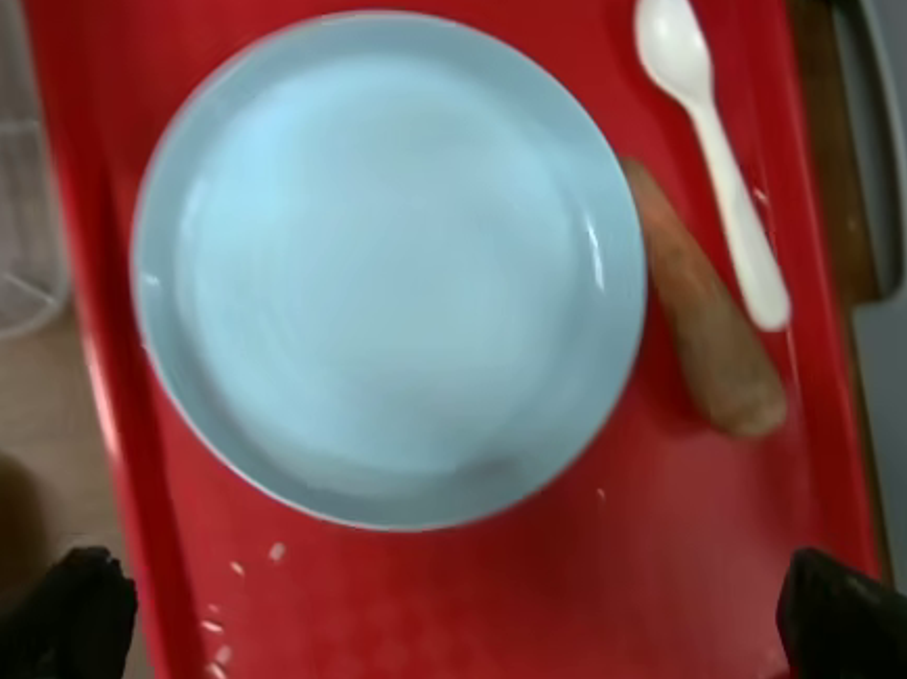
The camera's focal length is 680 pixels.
> How wide should I open the fingers to get around the plate located at x=389, y=268?
I'd put it at 7.3 inches.
> If I'm looking through this camera, how far away is the tray located at x=625, y=613?
Its depth is about 11.3 inches.
> Kindly provide the distance between the carrot located at x=703, y=308 and the tray located at x=625, y=613.
Somewhere around 5.2 inches.
> What's the camera's distance to the carrot located at x=703, y=308?
About 10.7 inches from the camera.
